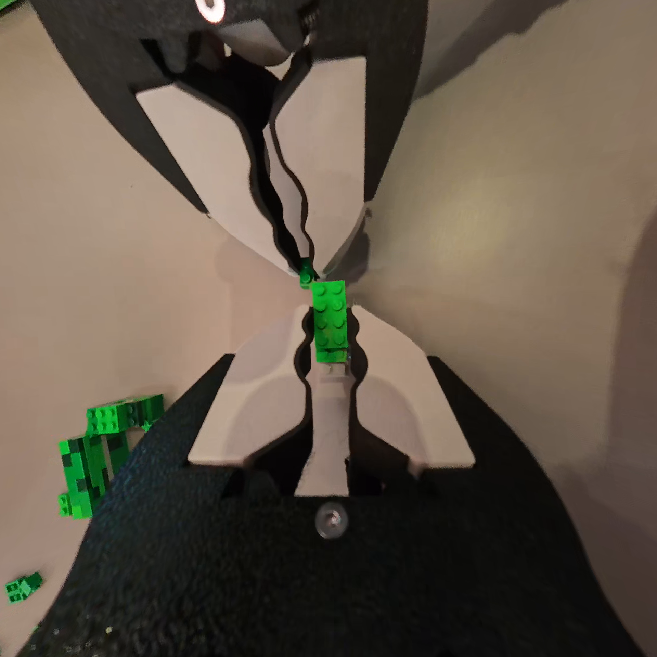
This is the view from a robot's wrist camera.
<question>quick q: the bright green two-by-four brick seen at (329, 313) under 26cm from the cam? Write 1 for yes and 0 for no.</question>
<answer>1</answer>
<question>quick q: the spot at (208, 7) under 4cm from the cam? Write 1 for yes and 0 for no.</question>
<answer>0</answer>
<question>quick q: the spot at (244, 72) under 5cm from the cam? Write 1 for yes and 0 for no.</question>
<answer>0</answer>
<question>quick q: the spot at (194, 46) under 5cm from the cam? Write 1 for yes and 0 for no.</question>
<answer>0</answer>
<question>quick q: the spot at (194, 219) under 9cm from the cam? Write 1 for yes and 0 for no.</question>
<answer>0</answer>
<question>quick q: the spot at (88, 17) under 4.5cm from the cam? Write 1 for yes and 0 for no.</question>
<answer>0</answer>
